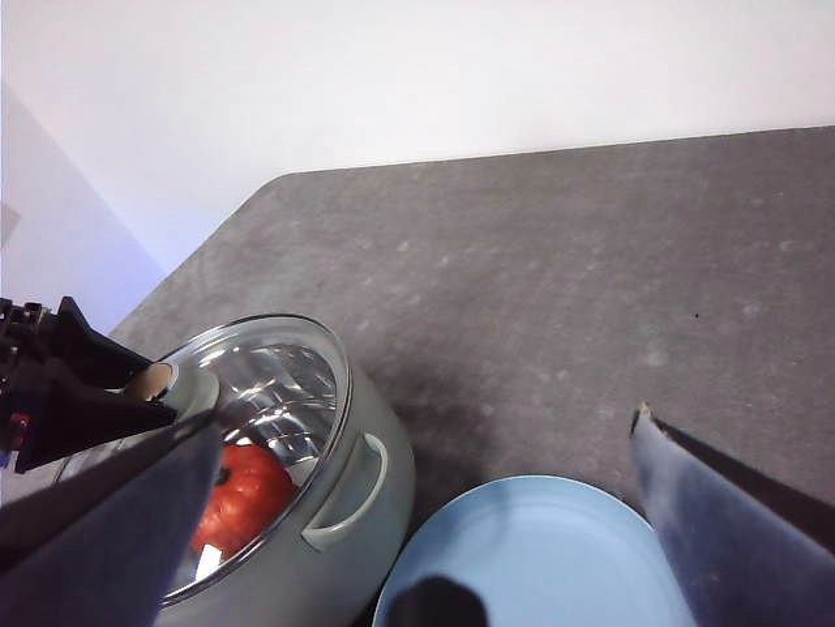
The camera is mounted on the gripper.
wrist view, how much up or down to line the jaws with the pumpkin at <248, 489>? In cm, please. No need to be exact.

down by 19cm

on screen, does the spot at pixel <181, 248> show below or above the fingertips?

above

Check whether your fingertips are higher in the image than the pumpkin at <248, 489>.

yes

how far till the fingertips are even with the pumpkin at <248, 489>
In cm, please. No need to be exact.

~22cm

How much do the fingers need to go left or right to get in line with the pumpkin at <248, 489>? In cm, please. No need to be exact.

left by 12cm

